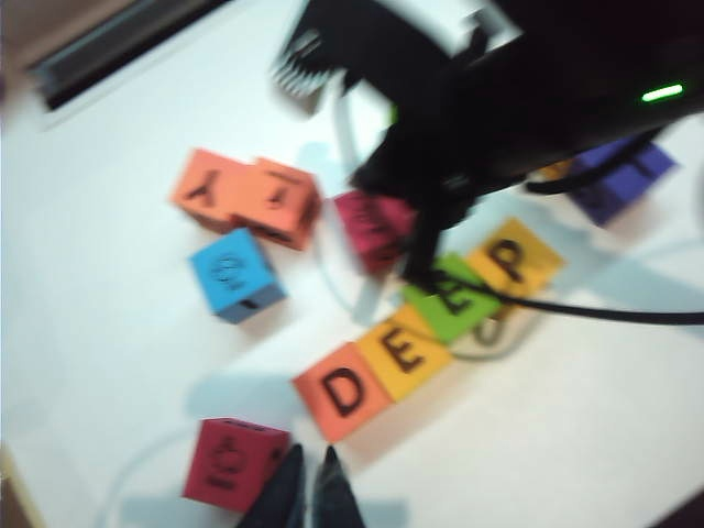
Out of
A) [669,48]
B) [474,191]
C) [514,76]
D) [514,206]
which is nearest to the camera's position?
[669,48]

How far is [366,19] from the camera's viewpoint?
8.44 inches

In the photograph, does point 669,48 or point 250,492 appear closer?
point 669,48

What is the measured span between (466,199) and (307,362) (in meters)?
0.207

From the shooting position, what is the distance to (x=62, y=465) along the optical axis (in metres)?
0.395

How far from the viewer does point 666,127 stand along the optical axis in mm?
187

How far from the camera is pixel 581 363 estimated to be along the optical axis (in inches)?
14.76

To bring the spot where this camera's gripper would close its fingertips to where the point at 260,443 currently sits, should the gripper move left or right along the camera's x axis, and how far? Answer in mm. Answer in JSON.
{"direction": "left", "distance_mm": 59}

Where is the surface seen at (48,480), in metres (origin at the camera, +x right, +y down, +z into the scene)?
(-0.245, 0.169, 0.393)

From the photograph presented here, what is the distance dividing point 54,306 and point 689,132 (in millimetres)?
555

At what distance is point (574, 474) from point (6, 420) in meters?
0.446

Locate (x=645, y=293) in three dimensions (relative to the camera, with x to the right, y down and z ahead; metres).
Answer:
(0.217, 0.021, 0.384)

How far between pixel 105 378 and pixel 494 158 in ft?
1.165

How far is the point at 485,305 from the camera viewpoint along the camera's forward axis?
1.126ft

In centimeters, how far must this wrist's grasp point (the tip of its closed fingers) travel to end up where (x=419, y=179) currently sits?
17.1

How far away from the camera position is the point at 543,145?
20.9cm

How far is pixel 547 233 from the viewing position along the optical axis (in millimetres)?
404

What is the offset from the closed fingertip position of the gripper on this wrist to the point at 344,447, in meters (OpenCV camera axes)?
(-0.003, 0.099, 0.281)

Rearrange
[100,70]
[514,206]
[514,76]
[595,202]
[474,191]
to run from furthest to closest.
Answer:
[100,70]
[514,206]
[595,202]
[474,191]
[514,76]

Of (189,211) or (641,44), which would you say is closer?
(641,44)

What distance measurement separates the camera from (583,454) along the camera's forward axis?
35.8 cm

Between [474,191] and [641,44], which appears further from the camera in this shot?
[474,191]

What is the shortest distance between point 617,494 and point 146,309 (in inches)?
15.21

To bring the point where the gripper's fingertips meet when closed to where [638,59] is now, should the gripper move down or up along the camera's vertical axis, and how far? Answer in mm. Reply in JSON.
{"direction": "up", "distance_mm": 103}

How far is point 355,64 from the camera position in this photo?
0.213m

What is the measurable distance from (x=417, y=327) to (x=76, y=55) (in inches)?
17.30

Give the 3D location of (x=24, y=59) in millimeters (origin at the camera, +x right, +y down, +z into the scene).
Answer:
(-342, -209, 507)
